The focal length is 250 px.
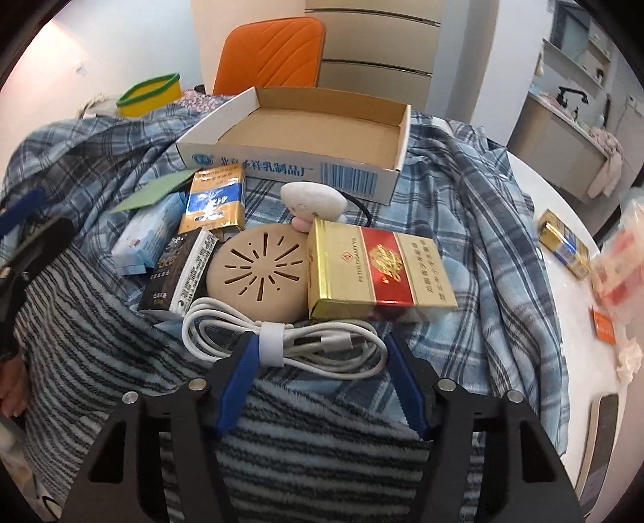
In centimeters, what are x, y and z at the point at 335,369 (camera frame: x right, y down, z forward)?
(0.8, 5.2, 12.5)

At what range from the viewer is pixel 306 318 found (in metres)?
0.144

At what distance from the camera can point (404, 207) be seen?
20.9cm

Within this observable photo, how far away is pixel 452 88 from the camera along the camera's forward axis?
1.032 m

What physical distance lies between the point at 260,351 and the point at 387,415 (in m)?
0.080

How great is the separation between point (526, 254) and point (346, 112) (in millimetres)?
294

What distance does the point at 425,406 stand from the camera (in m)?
0.065

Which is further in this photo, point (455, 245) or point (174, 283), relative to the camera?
point (455, 245)

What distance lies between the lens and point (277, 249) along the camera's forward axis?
165mm

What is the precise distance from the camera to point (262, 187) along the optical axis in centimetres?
22.7

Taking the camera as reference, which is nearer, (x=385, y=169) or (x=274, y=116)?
(x=385, y=169)

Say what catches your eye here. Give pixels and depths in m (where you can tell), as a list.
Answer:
- striped fleece [97,322]
- coiled white cable [287,342]
- tan round vented disc [258,274]: 0.155 m
- gold-red cigarette pack [378,274]: 0.130 m

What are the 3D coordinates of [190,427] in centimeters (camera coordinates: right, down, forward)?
(-3.6, 4.3, 5.1)

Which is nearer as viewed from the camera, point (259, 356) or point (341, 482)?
point (341, 482)

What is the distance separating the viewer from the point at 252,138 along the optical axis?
0.276 metres

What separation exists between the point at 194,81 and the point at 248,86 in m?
2.872

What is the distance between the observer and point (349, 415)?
0.108 metres
